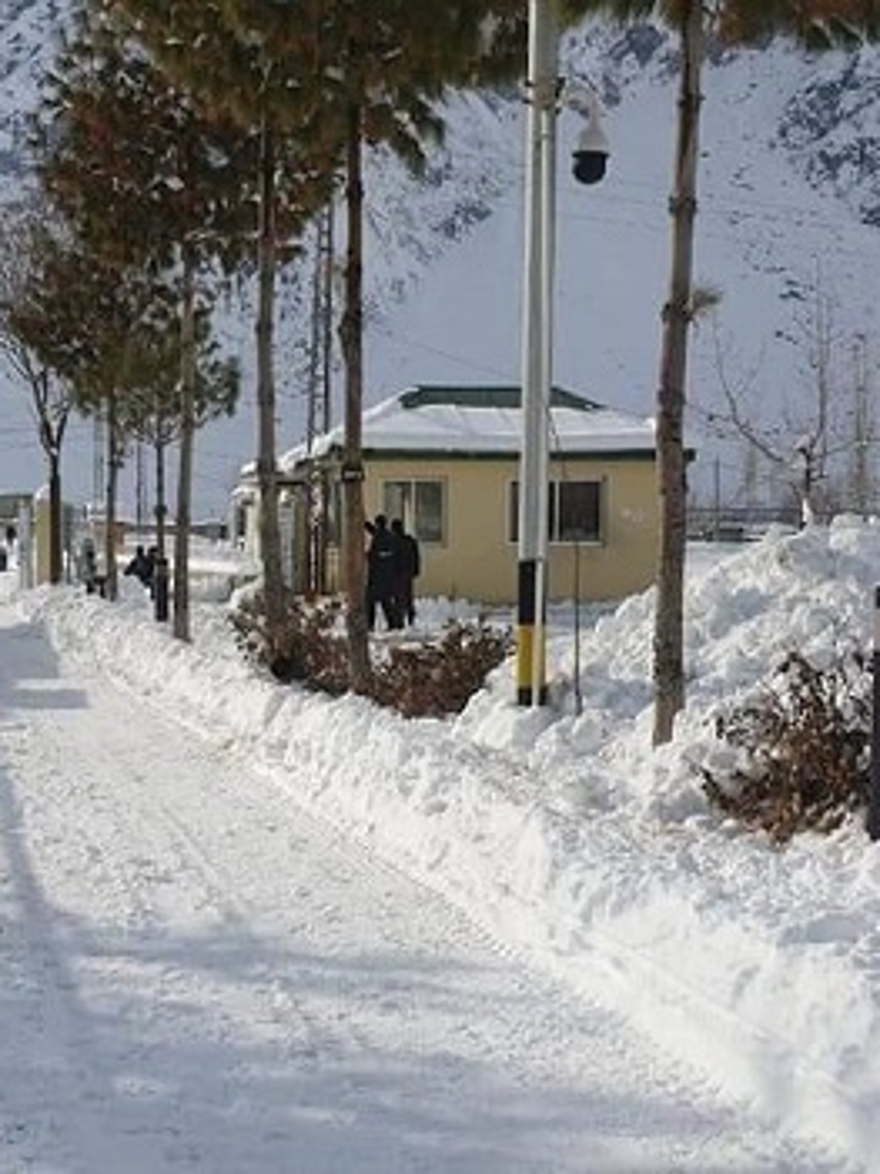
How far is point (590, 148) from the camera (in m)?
11.008
